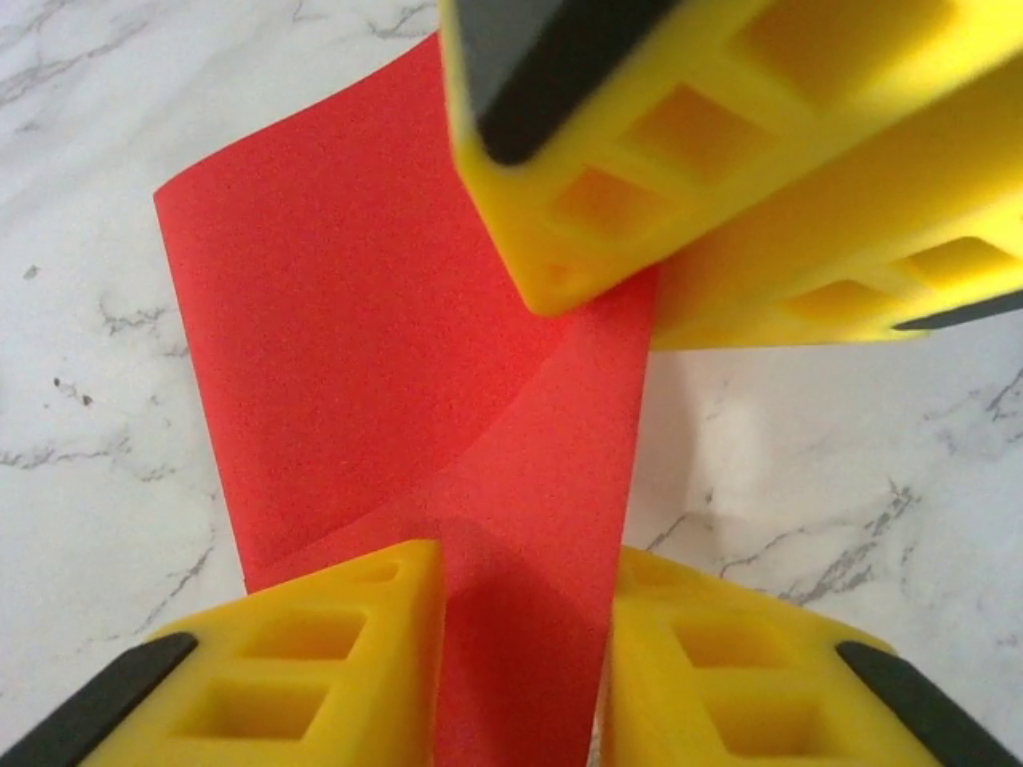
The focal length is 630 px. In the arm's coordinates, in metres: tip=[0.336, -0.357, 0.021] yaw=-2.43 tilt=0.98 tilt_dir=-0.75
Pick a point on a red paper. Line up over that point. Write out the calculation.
Red paper: at (389, 400)
Going straight down, the gripper lands at: (515, 575)
Error right in the image ≈ -0.024 m
Error up in the image ≈ 0.033 m
Image right, in the arm's axes = (cos(yaw), sin(yaw)) = (cos(-2.43), sin(-2.43)) = (-0.757, -0.653)
Image up, in the arm's axes = (-sin(yaw), cos(yaw)) = (0.653, -0.757)
Move = error right × image right + error up × image up = -0.024 × (-0.757, -0.653) + 0.033 × (0.653, -0.757) = (0.040, -0.009) m
Target = tip + move = (0.336, -0.357) + (0.040, -0.009) = (0.376, -0.366) m
Distance to move = √(0.040² + (-0.009)²) = 0.041 m
Lined up already (within 0.02 m)? 0.041 ≥ 0.02, so no
